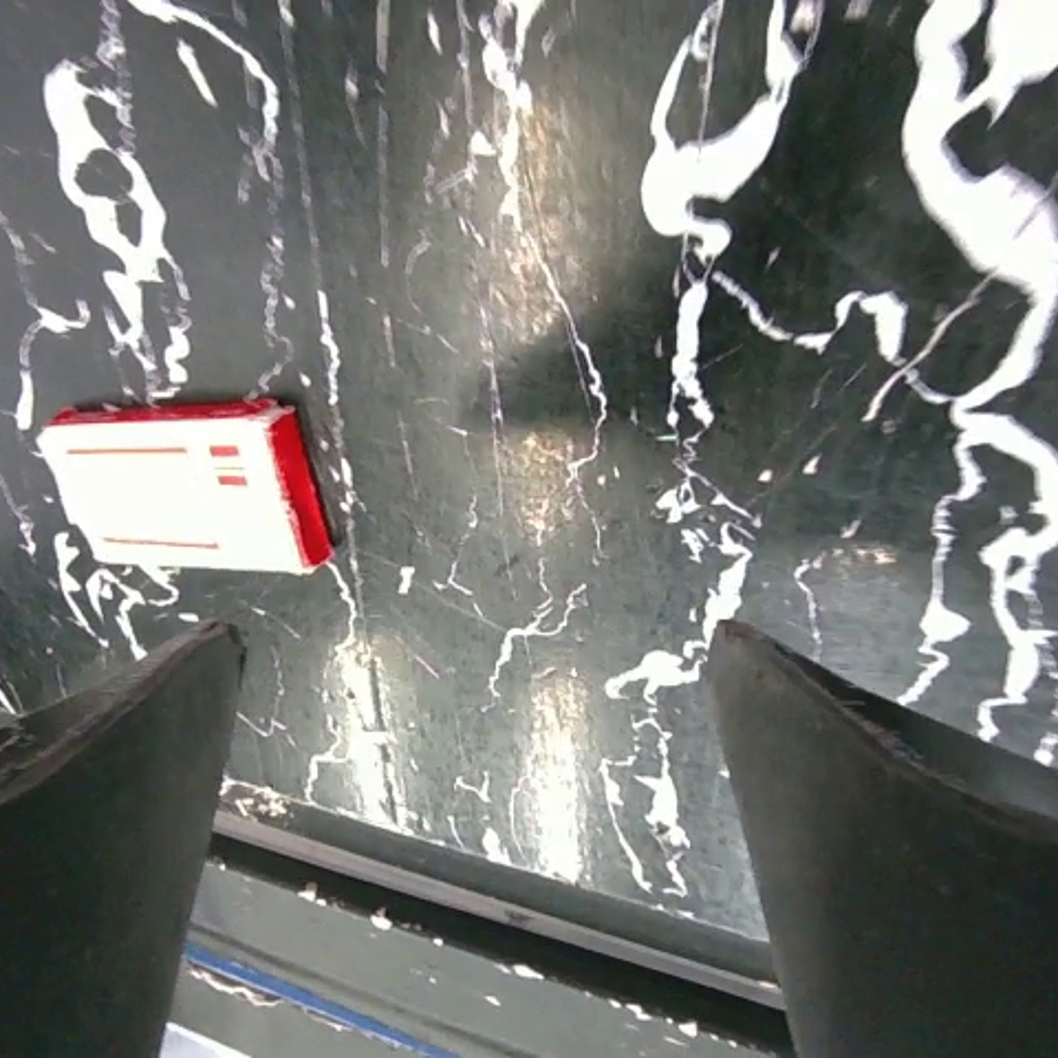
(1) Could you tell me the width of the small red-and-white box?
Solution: Measured across, the small red-and-white box comes to 4.0 cm.
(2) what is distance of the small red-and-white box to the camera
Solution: The small red-and-white box lies at roughly 20.3 cm from the camera.
